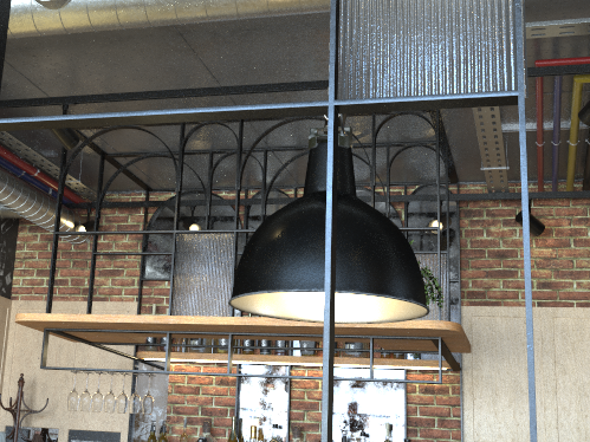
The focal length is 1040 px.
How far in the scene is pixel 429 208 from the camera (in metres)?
6.92

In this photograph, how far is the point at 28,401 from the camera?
7191 millimetres

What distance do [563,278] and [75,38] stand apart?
3466 mm

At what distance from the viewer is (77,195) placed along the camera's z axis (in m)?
7.16

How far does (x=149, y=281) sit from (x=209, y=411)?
0.98 metres

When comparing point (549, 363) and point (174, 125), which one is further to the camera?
point (549, 363)

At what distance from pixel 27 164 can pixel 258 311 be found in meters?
3.80

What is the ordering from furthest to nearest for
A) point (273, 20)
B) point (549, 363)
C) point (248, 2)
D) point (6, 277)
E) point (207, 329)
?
point (6, 277), point (549, 363), point (207, 329), point (273, 20), point (248, 2)

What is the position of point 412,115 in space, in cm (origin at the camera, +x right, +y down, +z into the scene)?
(62, -57, 568)

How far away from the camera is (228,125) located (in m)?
5.92

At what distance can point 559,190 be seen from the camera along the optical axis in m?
6.78

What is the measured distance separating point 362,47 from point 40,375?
18.9 ft

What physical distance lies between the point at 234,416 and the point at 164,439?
48cm

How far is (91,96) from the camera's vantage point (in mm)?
5068

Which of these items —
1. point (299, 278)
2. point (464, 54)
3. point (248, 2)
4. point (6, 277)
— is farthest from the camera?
point (6, 277)

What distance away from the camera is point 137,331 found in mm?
5601

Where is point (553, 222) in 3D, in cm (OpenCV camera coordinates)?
(158, 0, 674)

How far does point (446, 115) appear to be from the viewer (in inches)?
223

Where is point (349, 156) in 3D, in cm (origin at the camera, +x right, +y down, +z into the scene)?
(15, -18, 290)

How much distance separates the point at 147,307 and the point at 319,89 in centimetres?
286

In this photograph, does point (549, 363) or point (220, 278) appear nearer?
point (220, 278)

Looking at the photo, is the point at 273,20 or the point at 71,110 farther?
the point at 71,110

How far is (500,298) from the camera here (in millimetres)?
6705
